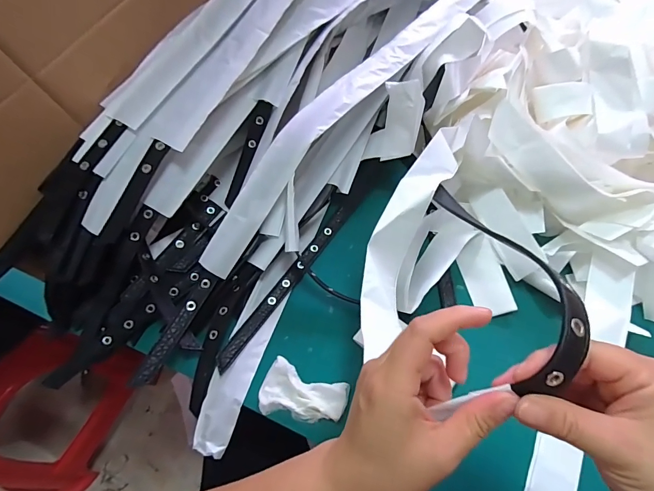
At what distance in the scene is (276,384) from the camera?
430mm

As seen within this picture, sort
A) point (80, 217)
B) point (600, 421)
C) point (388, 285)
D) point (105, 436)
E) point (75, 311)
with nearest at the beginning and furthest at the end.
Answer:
point (600, 421), point (388, 285), point (80, 217), point (75, 311), point (105, 436)

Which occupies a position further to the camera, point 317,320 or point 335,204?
point 335,204

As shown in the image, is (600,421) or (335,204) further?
(335,204)

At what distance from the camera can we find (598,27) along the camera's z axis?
0.557m

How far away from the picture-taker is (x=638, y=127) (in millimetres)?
438

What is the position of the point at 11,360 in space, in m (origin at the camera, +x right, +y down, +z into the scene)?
(-0.645, 0.236, 0.833)

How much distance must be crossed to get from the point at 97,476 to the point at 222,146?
112.8 centimetres

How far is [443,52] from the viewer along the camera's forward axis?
52.2 cm

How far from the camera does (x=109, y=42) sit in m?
0.468

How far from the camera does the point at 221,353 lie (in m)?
0.446

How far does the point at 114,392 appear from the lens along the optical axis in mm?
1050

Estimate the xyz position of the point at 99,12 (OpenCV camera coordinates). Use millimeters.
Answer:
(-274, -282, 481)

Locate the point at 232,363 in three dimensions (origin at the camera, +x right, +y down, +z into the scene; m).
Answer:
(-0.106, 0.135, 0.443)

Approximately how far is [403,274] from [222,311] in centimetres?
21.6

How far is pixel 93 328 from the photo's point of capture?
48.3cm

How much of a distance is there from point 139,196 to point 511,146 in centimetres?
44.4

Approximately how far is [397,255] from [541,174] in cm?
21.2

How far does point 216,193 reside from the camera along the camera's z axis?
52.3 centimetres

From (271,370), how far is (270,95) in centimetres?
34.1

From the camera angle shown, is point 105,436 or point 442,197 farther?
point 105,436

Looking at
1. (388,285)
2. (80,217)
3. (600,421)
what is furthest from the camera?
(80,217)

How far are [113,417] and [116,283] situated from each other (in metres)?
0.851
